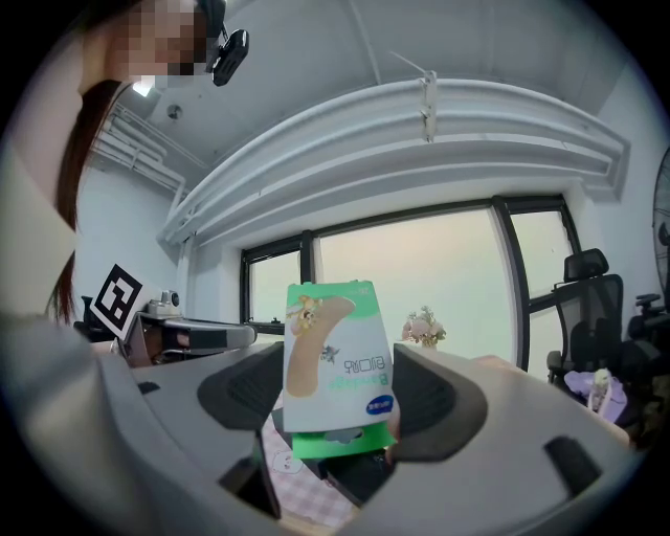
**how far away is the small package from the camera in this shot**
89 mm.

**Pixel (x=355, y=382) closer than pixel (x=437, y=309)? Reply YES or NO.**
YES.

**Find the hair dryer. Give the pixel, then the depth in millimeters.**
I don't see the hair dryer anywhere in the frame.

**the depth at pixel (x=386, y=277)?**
1225 mm.

